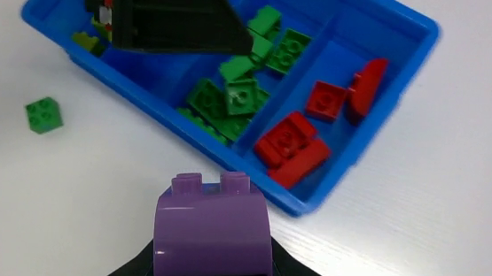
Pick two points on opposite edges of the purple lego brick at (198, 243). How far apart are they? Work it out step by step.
Physical size ≈ 3.4 cm
Endpoints: (154, 245), (270, 240)
Size in the image = √((270 − 154)² + (245 − 240)²) = 116 px
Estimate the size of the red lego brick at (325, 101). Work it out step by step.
Physical size ≈ 3.6 cm
Endpoints: (318, 118), (332, 85)
Size in the image = √((332 − 318)² + (118 − 85)²) = 36 px
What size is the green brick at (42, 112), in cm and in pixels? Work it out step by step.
Physical size ≈ 3.6 cm
Endpoints: (39, 100), (49, 131)
Size in the image = √((49 − 39)² + (131 − 100)²) = 33 px
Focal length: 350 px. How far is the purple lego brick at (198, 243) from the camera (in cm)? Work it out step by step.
Depth = focal length × physical size / size in the image = 350 × 3.4 / 116 = 10.3 cm
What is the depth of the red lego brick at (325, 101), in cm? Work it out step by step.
Depth = focal length × physical size / size in the image = 350 × 3.6 / 36 = 35.0 cm
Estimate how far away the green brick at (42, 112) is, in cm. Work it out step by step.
Depth = focal length × physical size / size in the image = 350 × 3.6 / 33 = 38.2 cm
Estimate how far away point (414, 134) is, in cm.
35.4
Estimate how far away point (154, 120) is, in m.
0.392
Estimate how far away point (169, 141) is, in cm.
38.5
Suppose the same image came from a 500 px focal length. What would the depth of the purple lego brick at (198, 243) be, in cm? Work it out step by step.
Depth = focal length × physical size / size in the image = 500 × 3.4 / 116 = 14.7 cm
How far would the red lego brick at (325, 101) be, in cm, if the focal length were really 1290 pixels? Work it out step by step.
Depth = focal length × physical size / size in the image = 1290 × 3.6 / 36 = 129.0 cm
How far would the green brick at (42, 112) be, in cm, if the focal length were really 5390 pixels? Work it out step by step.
Depth = focal length × physical size / size in the image = 5390 × 3.6 / 33 = 588.0 cm
